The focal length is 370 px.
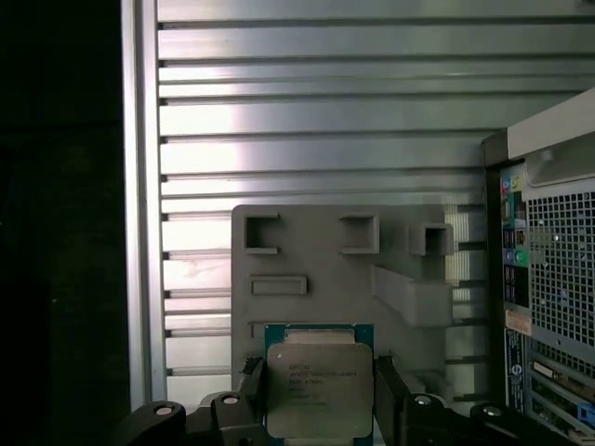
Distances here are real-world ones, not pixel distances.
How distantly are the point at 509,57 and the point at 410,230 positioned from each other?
0.714 feet

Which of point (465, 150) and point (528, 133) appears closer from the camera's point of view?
point (528, 133)

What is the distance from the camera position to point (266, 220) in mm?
374

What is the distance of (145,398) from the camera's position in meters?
0.371

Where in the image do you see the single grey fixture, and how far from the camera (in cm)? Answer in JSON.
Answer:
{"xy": [317, 251], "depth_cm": 37.3}

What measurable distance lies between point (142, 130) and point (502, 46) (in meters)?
0.388

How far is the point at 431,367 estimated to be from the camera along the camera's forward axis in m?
0.375

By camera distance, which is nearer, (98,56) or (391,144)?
(391,144)

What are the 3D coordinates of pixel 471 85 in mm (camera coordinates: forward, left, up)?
(385, -185, 151)

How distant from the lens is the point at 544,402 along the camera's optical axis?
0.334 m

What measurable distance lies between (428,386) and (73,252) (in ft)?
3.941

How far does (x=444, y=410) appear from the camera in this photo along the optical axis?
0.108 metres

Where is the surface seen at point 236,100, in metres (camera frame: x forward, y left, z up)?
(0.380, 0.062, 0.132)

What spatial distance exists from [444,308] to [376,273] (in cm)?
13.0

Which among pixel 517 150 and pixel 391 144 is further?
pixel 391 144

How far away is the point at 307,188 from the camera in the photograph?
0.381 metres

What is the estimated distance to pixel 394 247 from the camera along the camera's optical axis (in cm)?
37.6

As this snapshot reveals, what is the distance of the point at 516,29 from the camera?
387 millimetres
